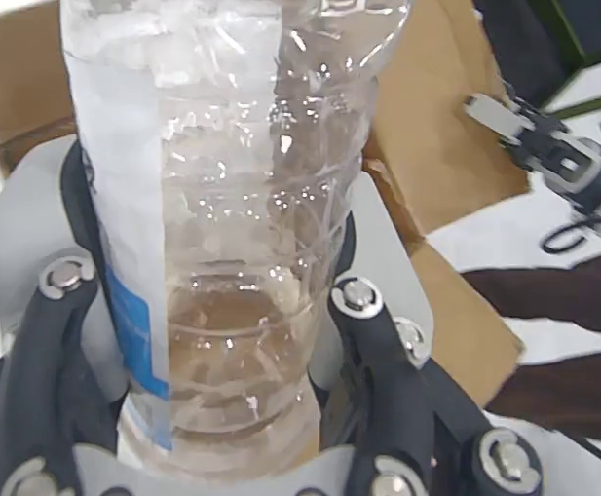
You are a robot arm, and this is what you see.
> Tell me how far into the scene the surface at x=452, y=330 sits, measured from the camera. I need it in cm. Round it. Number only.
43
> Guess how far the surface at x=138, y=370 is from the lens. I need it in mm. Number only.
98
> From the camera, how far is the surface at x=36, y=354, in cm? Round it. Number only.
7
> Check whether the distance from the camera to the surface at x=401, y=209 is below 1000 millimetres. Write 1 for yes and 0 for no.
1
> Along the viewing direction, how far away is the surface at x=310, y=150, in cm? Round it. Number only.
8
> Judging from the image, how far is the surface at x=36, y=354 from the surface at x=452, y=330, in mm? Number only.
397
